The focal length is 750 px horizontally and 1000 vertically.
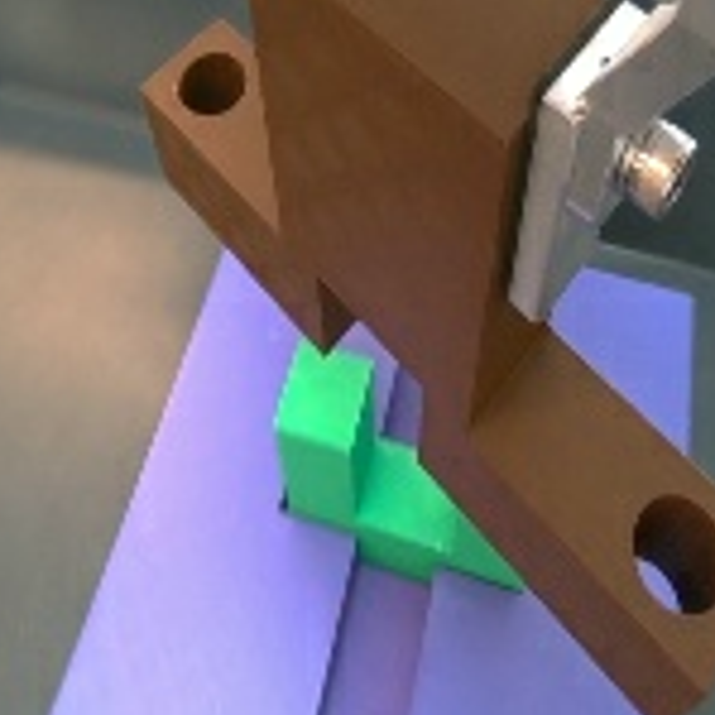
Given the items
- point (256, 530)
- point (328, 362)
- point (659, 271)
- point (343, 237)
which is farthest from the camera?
point (659, 271)

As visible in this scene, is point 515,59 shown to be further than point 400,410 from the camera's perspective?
No

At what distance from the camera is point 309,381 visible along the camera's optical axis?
0.926 ft

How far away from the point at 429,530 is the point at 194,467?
0.342ft

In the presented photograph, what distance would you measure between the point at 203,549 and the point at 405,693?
0.306ft

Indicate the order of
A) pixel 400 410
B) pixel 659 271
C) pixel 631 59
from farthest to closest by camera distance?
pixel 659 271
pixel 400 410
pixel 631 59

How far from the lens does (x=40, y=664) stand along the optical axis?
349 mm

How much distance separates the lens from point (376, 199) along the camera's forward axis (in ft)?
0.446

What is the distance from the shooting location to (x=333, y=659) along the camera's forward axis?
306 mm

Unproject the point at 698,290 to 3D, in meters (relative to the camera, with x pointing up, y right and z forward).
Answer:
(0.029, 0.196, 0.424)

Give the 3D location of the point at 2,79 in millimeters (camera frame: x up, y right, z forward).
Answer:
(144, -243, 508)

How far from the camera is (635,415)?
16.3 cm

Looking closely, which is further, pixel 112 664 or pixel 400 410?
pixel 400 410

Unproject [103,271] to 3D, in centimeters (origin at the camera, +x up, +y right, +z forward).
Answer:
(3.8, -14.9, 44.0)

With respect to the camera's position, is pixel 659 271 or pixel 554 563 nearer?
pixel 554 563

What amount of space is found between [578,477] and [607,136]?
0.070 m

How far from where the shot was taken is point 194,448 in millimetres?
333

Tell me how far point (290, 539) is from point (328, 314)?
0.140 metres

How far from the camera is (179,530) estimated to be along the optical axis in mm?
318

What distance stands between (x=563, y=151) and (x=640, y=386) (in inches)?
10.07

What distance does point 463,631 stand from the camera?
297 millimetres

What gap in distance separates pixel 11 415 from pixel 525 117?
0.367 meters

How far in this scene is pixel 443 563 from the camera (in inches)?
12.07
